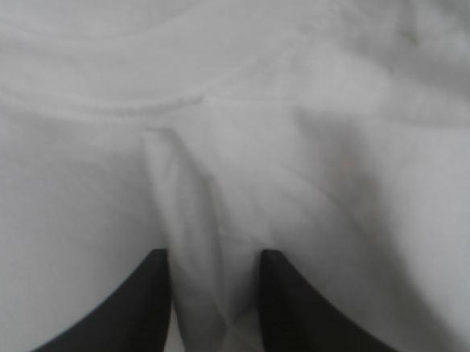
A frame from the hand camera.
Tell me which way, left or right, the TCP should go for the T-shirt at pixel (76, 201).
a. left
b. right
a
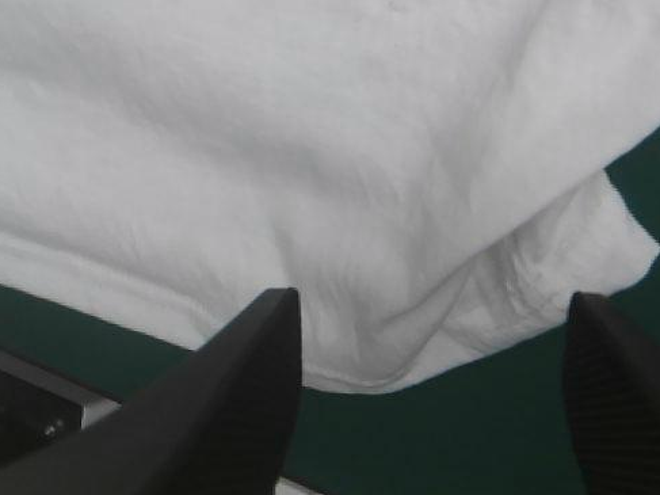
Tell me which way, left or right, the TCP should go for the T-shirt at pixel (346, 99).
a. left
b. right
a
